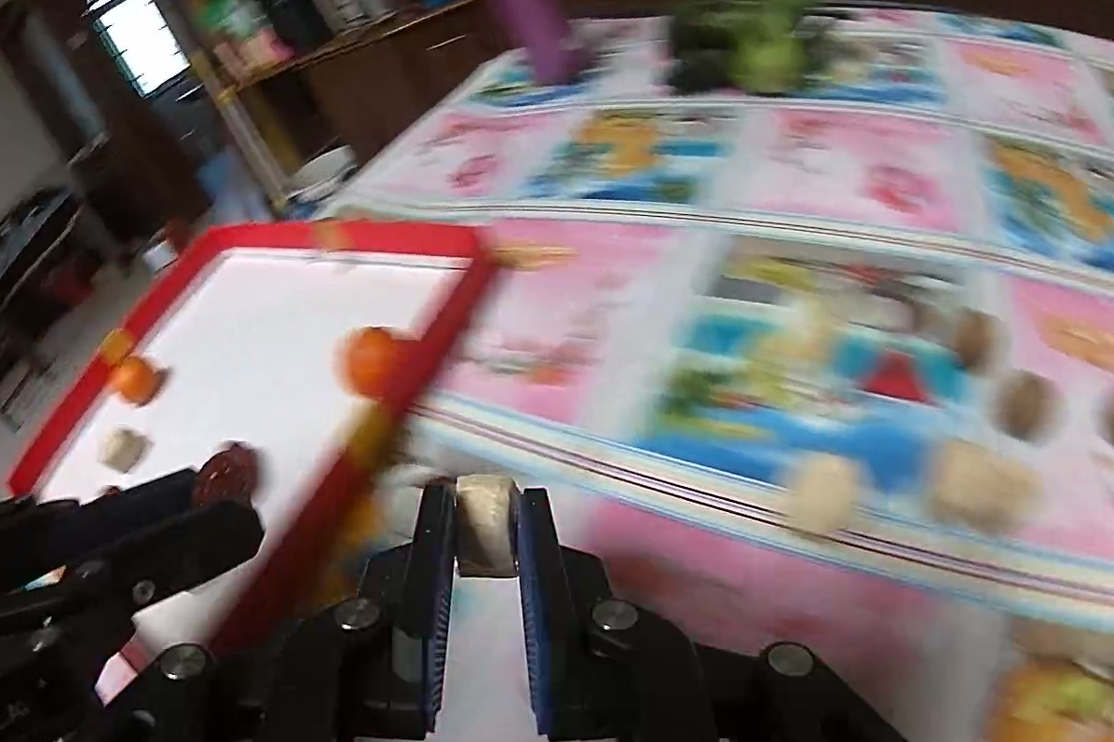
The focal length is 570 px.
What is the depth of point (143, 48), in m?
4.00
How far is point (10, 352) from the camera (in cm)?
276.7
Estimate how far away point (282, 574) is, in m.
0.19
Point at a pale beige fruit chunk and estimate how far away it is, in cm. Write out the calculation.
Position in the image: (486, 527)
Opposite edges: (486, 474), (486, 577)
Span in pixels = 577 − 474 = 103 px
True span ≈ 2.3 cm
Distance = focal length × true span / span in pixels = 570 × 2.3 / 103 = 12.7 cm
